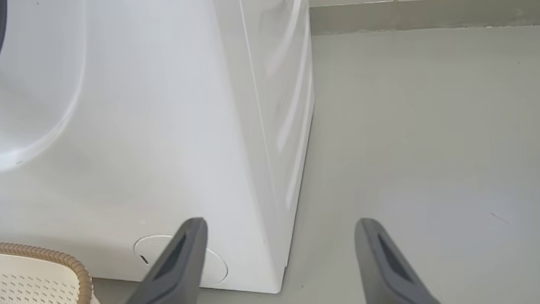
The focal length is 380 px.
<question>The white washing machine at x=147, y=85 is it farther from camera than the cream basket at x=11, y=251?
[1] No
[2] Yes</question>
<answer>1</answer>
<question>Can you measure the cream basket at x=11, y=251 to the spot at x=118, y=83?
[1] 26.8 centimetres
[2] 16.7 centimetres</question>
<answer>1</answer>
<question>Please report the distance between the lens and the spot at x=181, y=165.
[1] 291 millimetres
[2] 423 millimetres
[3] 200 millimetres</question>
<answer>1</answer>
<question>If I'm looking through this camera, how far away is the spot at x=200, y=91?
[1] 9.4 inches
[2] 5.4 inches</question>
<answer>1</answer>
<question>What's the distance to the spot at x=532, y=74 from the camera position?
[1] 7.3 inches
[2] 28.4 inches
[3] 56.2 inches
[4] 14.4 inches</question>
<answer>2</answer>
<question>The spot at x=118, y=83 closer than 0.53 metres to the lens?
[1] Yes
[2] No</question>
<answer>1</answer>
